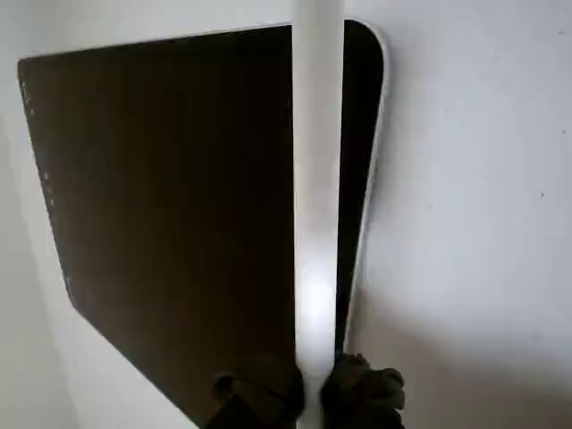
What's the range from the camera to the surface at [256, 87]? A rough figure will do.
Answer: In this image, the depth of the surface at [256, 87] is roughly 8 centimeters.
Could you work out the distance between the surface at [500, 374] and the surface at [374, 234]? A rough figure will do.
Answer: The Euclidean distance from the surface at [500, 374] to the surface at [374, 234] measures 4 centimeters.
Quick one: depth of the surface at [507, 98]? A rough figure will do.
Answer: The camera is separated from the surface at [507, 98] by 5 centimeters.
